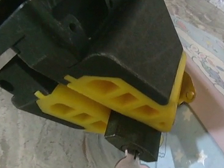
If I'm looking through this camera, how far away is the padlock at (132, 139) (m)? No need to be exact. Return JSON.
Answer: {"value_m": 0.11}
